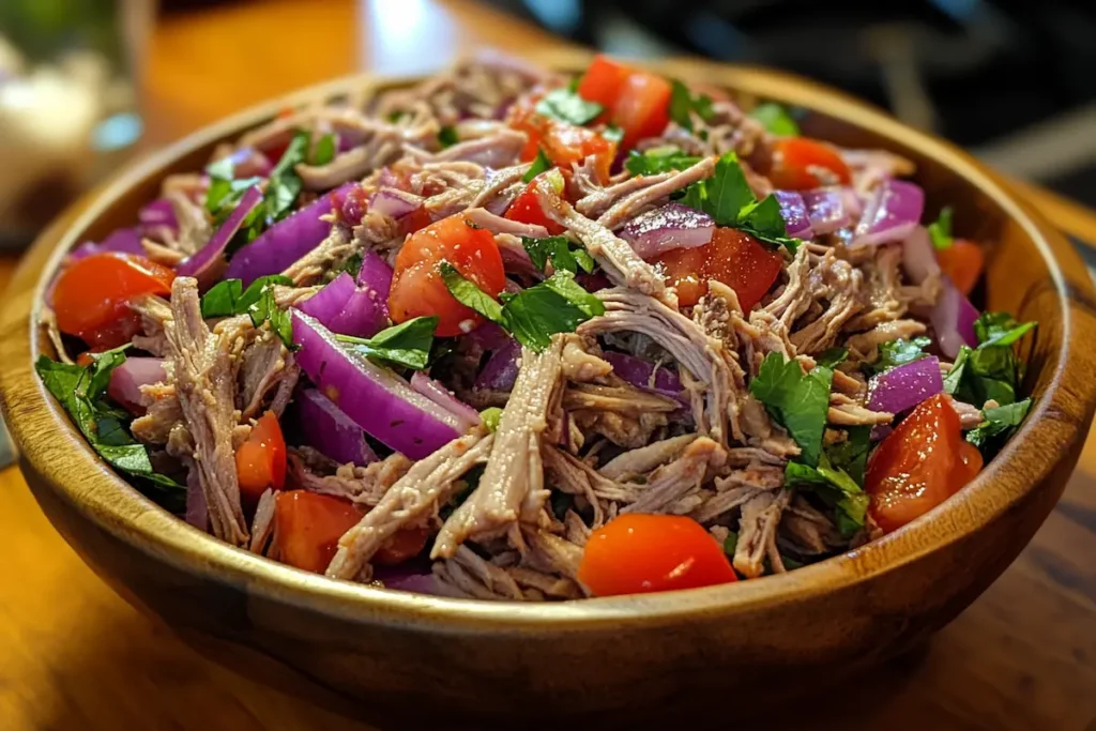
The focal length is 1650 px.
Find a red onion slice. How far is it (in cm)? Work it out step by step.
Pixel: (219, 242)
Edges: (194, 277), (258, 186)
Span in pixels = sqrt((258 - 194)**2 + (277 - 186)**2) = 111 px
Actual span ~ 2.9 cm
Depth = focal length * actual span / span in pixels = 1650 * 2.9 / 111 = 43.1 cm
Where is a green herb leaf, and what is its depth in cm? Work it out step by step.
Pixel: (107, 421)
Edges: (46, 358), (176, 511)
Span in pixels = sqrt((176 - 46)**2 + (511 - 358)**2) = 201 px
Actual span ~ 4.8 cm
Depth = focal length * actual span / span in pixels = 1650 * 4.8 / 201 = 39.4 cm
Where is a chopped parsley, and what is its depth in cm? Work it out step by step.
Pixel: (531, 306)
Edges: (450, 290), (603, 313)
Span in pixels = sqrt((603 - 450)**2 + (313 - 290)**2) = 155 px
Actual span ~ 3.5 cm
Depth = focal length * actual span / span in pixels = 1650 * 3.5 / 155 = 37.3 cm
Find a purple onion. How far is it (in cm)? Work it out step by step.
Pixel: (371, 395)
Edges: (292, 333), (444, 445)
Span in pixels = sqrt((444 - 292)**2 + (445 - 333)**2) = 189 px
Actual span ~ 4.2 cm
Depth = focal length * actual span / span in pixels = 1650 * 4.2 / 189 = 36.7 cm
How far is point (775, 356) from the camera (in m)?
0.367
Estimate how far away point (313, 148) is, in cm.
47.1
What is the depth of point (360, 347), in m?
0.376
